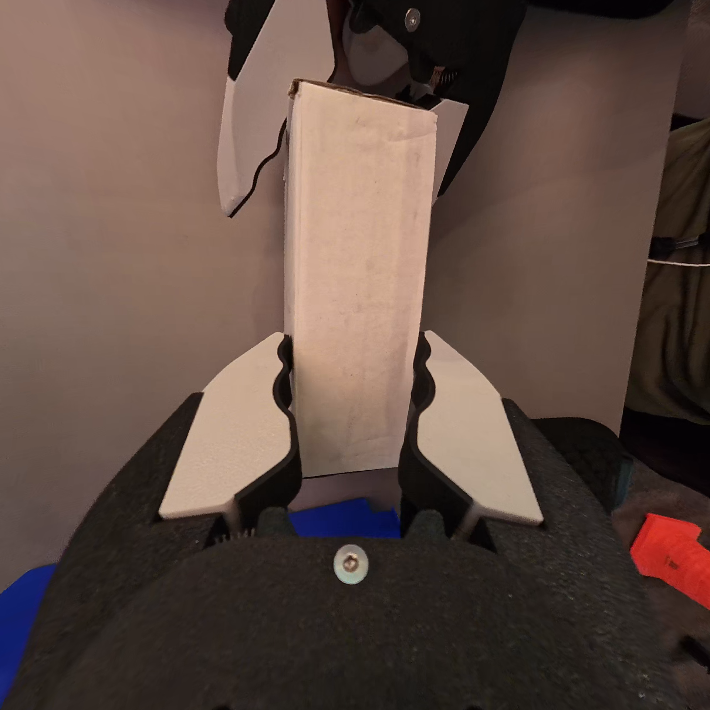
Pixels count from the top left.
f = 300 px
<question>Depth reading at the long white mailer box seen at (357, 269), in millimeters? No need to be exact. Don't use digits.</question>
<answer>One hundred sixteen millimetres</answer>
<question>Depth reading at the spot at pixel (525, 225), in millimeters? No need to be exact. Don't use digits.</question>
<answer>Two hundred forty-five millimetres</answer>
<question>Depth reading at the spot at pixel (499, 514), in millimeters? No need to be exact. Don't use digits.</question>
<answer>Sixty-one millimetres</answer>
